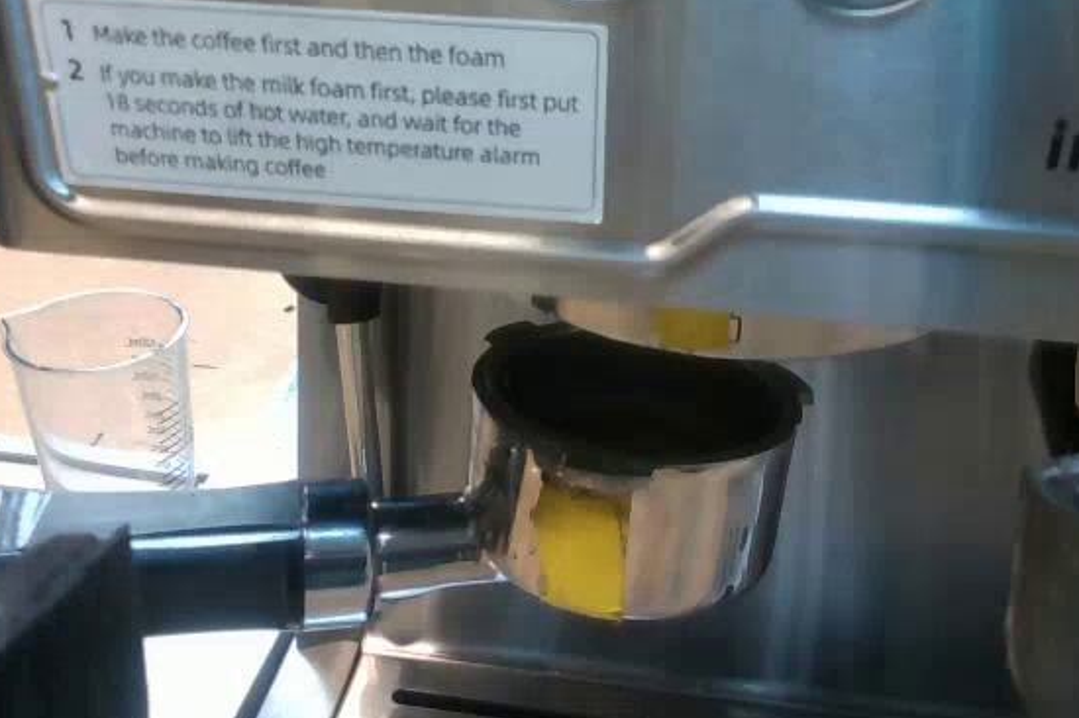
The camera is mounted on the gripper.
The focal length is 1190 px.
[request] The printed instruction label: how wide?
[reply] 1.0 inches
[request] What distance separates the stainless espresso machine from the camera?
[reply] 5.7 inches
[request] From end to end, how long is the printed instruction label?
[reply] 2.8 inches
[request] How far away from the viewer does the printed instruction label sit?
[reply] 5.9 inches
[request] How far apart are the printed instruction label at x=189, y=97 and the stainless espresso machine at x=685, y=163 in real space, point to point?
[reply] 2.5 inches
